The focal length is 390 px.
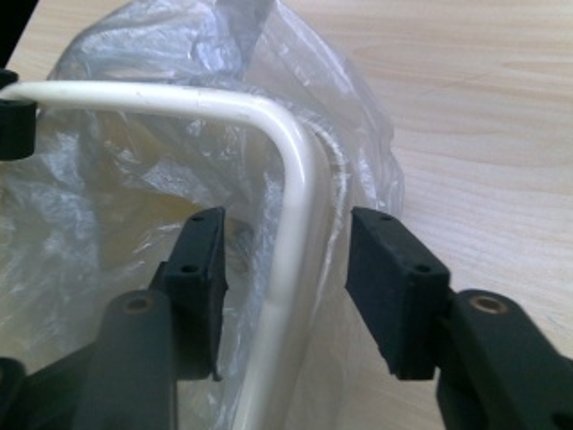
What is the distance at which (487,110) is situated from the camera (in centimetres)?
26.5

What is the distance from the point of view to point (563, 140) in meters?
0.25

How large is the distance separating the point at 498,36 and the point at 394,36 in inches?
2.68

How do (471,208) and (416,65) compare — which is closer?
(471,208)

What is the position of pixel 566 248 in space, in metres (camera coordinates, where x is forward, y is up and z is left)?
(0.232, -0.019, -0.157)

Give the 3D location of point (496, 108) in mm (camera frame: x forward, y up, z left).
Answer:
(263, 69, -136)

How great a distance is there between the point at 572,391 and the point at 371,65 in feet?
0.92

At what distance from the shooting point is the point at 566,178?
0.791 ft

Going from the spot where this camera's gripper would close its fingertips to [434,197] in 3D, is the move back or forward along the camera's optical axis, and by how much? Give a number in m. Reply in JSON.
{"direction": "forward", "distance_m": 0.147}

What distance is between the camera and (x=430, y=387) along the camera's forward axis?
23.1 centimetres

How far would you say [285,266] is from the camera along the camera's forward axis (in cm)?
9.7

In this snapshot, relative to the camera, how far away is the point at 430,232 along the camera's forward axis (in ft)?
0.84

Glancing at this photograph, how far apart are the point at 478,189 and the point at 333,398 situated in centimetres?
15.8

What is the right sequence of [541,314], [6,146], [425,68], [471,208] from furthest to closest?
[425,68] → [471,208] → [541,314] → [6,146]

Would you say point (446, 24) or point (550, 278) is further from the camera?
point (446, 24)

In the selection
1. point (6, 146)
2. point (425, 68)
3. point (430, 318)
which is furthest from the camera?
point (425, 68)

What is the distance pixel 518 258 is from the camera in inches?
9.34

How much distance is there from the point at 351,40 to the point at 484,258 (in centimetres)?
18.8

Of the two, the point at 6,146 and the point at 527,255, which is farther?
the point at 527,255

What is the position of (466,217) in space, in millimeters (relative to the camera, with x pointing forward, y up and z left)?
(251, -2, -111)

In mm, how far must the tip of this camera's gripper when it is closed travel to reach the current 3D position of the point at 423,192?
176

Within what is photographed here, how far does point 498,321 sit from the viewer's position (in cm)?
6.7

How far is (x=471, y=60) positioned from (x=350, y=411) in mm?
245

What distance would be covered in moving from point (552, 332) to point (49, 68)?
501mm

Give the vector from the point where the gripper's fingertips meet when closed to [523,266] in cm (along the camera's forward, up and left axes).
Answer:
(12.3, -2.3, -13.7)

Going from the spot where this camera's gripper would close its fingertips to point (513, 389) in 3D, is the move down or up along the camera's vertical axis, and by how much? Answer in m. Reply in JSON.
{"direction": "down", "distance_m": 0.017}

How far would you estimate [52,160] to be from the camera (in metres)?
0.17
